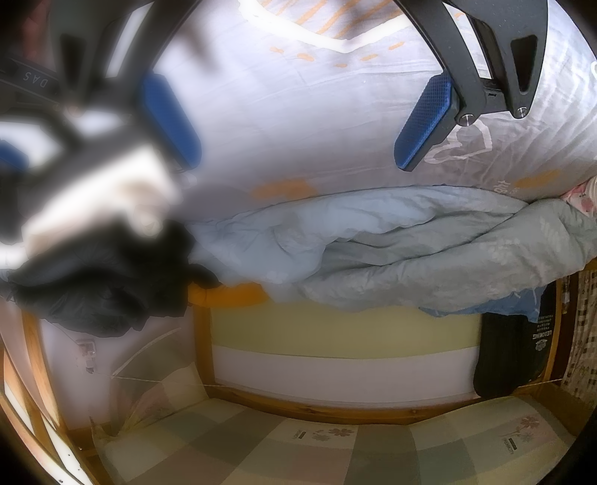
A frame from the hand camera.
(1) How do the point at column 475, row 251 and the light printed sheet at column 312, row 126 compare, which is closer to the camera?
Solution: light printed sheet at column 312, row 126
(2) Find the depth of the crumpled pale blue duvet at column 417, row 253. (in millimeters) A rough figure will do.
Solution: 544
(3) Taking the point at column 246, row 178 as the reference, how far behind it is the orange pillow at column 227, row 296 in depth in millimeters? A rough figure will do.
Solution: 589
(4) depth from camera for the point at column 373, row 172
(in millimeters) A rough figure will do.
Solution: 370
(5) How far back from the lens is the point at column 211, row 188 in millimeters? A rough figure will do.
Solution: 408
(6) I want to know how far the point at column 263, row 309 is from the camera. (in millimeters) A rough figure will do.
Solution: 1118
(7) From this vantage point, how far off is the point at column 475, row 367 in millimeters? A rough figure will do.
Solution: 705
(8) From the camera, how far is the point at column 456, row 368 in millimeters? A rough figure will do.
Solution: 745
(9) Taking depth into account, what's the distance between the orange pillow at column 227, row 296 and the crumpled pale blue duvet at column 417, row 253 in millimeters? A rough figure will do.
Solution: 798
